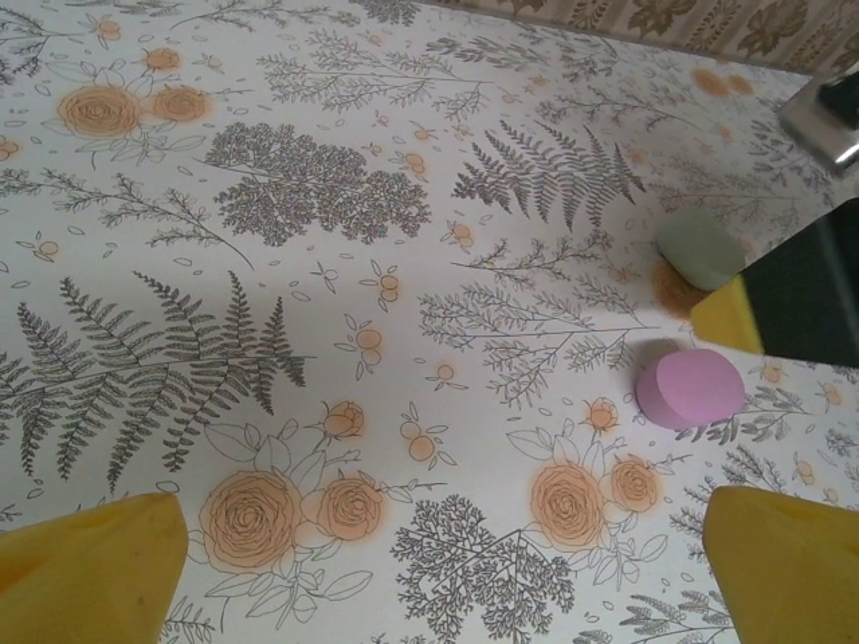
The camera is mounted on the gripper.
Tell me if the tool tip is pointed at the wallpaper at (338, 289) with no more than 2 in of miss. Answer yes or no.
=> No.
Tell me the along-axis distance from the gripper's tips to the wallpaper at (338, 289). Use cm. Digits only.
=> 18.9
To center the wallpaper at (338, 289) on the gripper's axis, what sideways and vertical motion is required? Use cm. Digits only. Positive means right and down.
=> (-5.3, 3.4)
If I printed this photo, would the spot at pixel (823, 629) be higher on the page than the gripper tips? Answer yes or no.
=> No.
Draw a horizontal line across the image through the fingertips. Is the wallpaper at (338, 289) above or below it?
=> Above.
